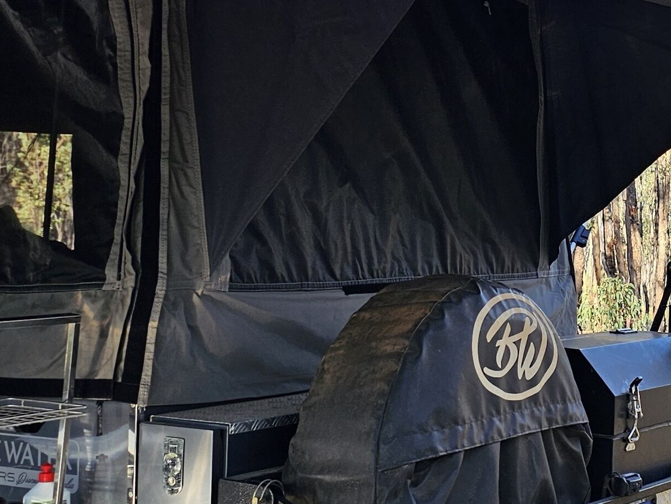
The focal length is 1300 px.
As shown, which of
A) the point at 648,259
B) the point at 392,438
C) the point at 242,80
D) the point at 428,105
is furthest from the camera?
the point at 648,259

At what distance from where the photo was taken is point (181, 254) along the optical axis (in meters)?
3.07

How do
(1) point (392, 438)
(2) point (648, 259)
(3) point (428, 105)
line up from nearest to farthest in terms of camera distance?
(1) point (392, 438), (3) point (428, 105), (2) point (648, 259)

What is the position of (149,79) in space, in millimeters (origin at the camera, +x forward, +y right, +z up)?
(3044, -415, 392)

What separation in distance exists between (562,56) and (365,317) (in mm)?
2090

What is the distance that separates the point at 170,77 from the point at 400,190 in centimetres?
109

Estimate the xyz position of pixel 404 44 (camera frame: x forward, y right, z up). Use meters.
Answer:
(3.93, 0.21, 0.62)

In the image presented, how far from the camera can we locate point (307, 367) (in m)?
3.36

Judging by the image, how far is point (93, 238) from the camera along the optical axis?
3.16 m

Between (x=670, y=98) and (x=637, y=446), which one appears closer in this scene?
(x=637, y=446)

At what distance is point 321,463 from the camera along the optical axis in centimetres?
264

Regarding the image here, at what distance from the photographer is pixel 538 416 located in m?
2.92

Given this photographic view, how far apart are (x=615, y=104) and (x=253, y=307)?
2028 mm

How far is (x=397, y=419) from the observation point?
102 inches

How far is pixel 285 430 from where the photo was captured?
9.38 feet

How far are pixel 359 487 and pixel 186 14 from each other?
1.15m

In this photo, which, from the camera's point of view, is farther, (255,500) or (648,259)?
(648,259)

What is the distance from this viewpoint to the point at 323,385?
8.95 feet

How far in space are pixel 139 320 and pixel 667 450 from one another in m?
1.44

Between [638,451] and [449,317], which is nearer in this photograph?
[449,317]

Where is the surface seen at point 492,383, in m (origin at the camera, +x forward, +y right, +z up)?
(2.80, 0.34, -0.28)

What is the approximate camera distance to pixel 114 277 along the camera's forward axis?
3.10 meters

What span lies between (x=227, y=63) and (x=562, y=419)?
3.69 feet
